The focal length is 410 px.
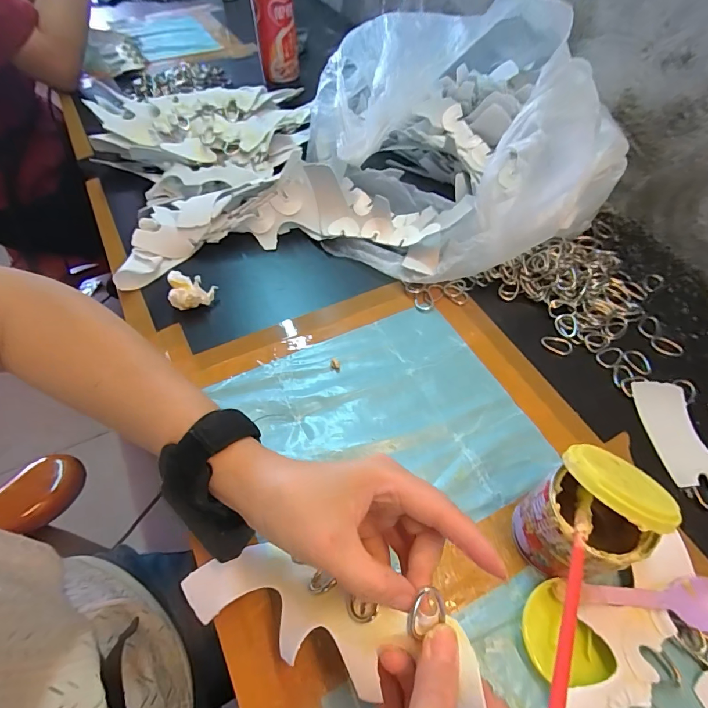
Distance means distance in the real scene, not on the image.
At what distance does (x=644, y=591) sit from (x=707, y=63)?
19.33 inches

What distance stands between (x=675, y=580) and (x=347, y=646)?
0.226 m

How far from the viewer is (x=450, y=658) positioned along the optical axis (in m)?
0.186

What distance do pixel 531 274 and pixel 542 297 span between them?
0.028m

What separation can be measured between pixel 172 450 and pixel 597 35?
638 mm

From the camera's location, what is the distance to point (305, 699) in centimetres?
23.7

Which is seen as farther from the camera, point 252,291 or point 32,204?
point 32,204

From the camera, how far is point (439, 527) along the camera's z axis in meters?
0.200

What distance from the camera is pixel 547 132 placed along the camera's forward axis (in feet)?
1.257

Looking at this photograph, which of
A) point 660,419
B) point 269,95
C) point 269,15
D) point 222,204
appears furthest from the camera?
point 269,15

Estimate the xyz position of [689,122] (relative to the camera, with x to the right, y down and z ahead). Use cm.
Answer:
(34.6, -23.6, 45.6)

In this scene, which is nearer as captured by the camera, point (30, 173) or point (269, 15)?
point (269, 15)

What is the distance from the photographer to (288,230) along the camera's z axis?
1.667ft

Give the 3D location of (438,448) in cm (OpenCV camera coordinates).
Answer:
(7.0, 8.1, 34.1)

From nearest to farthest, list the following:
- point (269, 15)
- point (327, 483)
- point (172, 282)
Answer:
point (327, 483), point (172, 282), point (269, 15)

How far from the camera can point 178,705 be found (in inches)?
12.52

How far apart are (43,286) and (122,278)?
0.170 metres

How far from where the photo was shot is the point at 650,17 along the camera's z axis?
1.527 feet

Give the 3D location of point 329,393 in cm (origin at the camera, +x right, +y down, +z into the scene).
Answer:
(-2.3, 3.8, 37.4)

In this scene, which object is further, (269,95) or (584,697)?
(269,95)

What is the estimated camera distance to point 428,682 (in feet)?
0.581

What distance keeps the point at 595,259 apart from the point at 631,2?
27.0cm

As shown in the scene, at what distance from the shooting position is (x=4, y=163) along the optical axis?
0.741 meters
